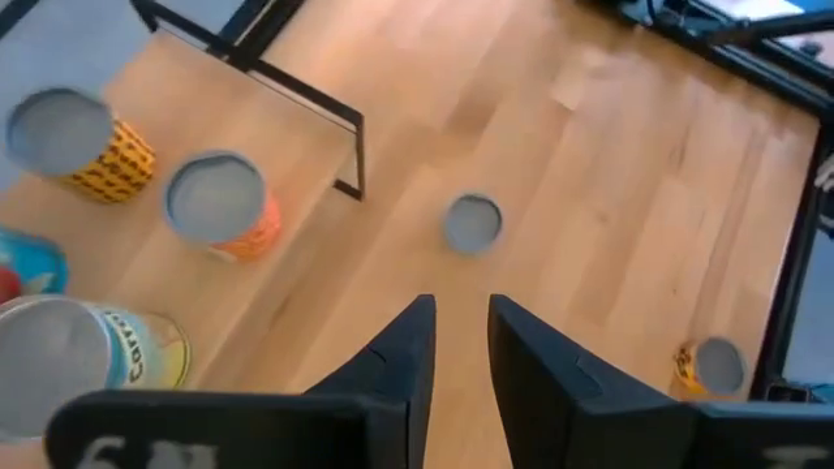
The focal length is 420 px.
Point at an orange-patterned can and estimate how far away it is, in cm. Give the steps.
Location: (222, 203)
Edge pixels: (204, 245), (248, 160)
Apparent size = sqrt((248 - 204)^2 + (245 - 160)^2) = 96 px
Physical size ≈ 6.2 cm
Distance = focal length * physical size / apparent size = 420 * 6.2 / 96 = 27.1 cm
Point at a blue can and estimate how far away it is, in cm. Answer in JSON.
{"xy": [33, 258], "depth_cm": 27.1}
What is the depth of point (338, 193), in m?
0.493
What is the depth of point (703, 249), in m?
0.534
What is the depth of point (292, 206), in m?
0.330
